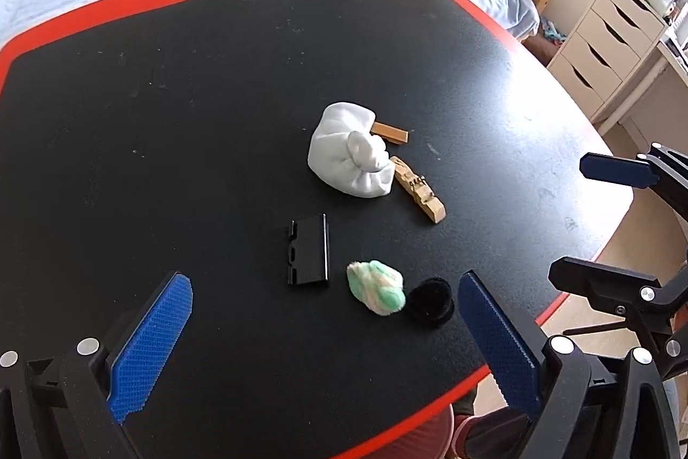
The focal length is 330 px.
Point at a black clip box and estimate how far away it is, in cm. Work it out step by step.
Location: (308, 257)
Endpoints: (286, 251), (329, 250)
Size in the image = √((329 - 286)² + (251 - 250)²) = 43 px
Actual size ≈ 2.6 cm
Distance = focal length · actual size / size in the image = 330 · 2.6 / 43 = 20.0 cm
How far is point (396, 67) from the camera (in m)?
0.312
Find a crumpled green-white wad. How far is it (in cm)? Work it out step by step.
Location: (376, 287)
Endpoints: (350, 291), (403, 284)
Size in the image = √((403 - 350)² + (291 - 284)²) = 53 px
Actual size ≈ 3.0 cm
Distance = focal length · actual size / size in the image = 330 · 3.0 / 53 = 18.7 cm
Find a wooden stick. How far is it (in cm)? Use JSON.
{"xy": [391, 132], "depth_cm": 25.6}
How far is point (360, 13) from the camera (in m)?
0.360
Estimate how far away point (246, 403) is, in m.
0.146
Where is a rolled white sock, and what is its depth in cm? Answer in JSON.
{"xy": [352, 157], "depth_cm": 20.2}
